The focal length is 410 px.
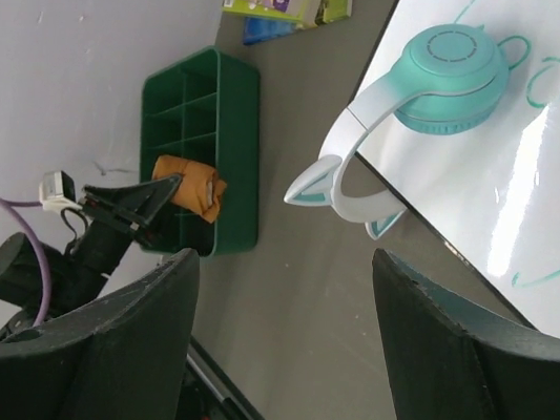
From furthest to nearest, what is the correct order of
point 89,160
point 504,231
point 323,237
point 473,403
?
point 89,160, point 323,237, point 504,231, point 473,403

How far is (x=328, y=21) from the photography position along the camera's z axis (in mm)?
528

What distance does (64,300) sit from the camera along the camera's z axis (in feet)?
1.61

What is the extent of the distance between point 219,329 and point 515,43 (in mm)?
582

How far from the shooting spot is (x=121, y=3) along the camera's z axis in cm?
67.9

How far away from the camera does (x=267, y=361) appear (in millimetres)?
607

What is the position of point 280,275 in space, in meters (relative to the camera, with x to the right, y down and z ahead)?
(0.000, 0.094, 0.592)

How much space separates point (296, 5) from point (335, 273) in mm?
345

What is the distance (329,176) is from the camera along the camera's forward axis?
0.32m

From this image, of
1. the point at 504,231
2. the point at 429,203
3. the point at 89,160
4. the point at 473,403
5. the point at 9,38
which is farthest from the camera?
the point at 89,160

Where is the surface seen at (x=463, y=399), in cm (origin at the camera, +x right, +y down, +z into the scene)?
(3.2, 3.3, 7.1)

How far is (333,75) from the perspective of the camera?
1.729ft

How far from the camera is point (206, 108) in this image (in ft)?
2.19

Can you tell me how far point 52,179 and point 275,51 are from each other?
1.165 ft

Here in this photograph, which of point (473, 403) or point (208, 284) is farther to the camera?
point (208, 284)

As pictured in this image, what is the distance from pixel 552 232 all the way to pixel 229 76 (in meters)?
0.45

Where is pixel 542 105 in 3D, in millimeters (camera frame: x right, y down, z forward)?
(195, -77, 293)

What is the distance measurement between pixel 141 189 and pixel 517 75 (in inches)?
17.20

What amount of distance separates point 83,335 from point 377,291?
0.307ft

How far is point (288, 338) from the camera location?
0.58 meters

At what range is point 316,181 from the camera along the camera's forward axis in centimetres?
31.6

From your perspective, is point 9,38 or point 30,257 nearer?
point 30,257

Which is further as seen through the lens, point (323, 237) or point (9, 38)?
point (9, 38)
